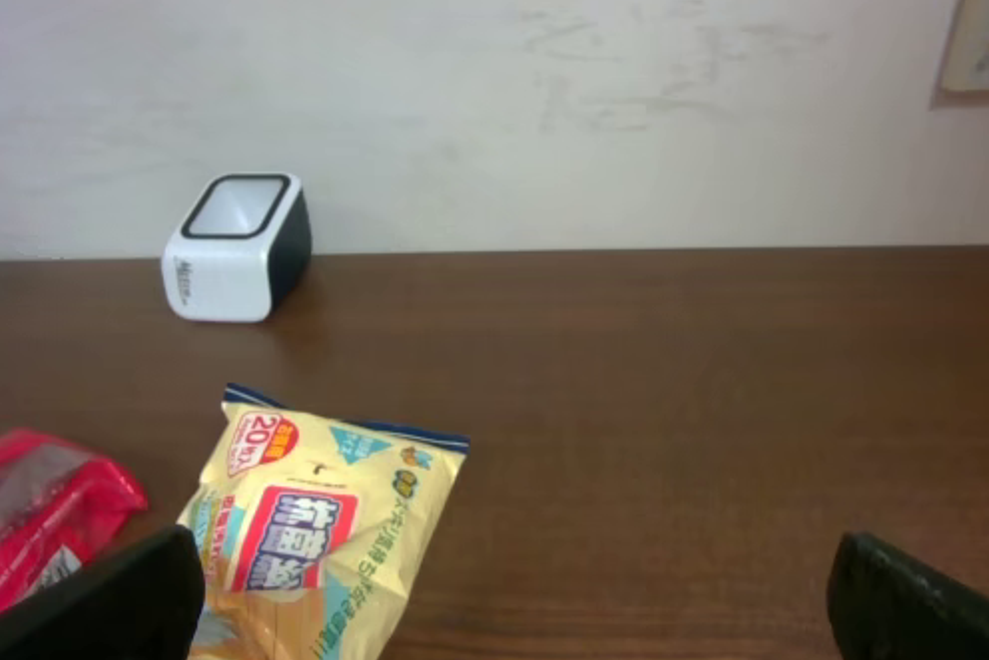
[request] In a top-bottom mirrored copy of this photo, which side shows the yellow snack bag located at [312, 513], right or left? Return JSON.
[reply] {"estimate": "left"}
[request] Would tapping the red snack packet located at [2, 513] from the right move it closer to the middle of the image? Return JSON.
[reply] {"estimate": "no"}
